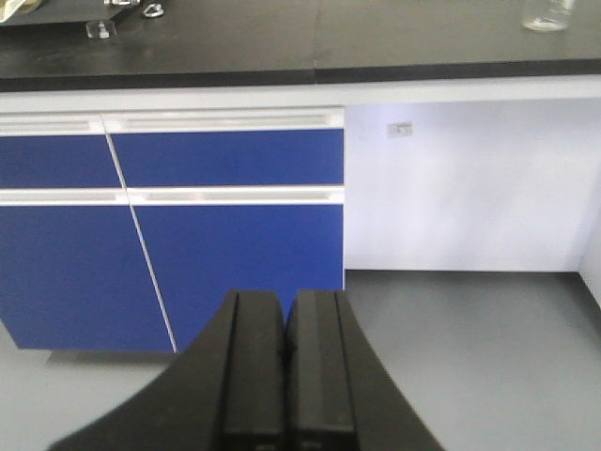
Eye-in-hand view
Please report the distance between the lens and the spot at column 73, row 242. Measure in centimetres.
91.5 cm.

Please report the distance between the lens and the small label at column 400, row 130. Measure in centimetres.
114.4 cm.

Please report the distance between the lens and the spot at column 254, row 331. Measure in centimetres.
10.0 cm.

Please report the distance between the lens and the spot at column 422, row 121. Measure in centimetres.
112.5 cm.

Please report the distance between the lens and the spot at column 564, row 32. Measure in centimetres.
73.4 cm.

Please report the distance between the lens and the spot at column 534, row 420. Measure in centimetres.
103.1 cm.

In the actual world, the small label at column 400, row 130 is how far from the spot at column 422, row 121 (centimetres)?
5.4 cm.

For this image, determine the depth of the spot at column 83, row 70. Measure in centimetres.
72.9 cm.

